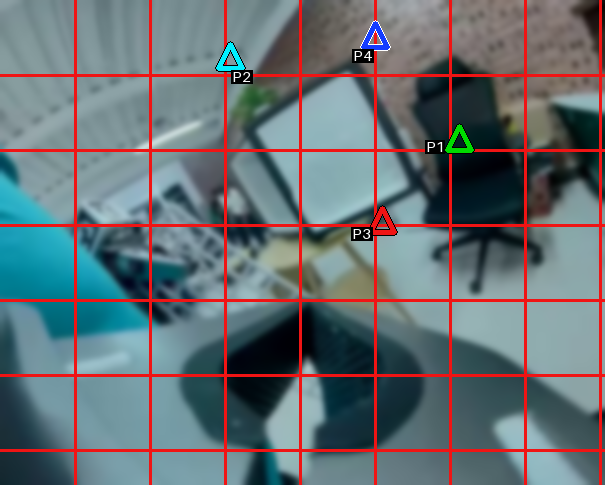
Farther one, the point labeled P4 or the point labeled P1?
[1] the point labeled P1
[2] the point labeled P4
[2]

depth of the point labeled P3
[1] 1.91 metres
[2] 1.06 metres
[1]

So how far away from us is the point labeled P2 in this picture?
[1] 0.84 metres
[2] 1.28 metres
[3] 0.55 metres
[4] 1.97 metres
[4]

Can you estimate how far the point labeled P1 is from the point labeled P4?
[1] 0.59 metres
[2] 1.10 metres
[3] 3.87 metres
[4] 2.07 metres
[2]

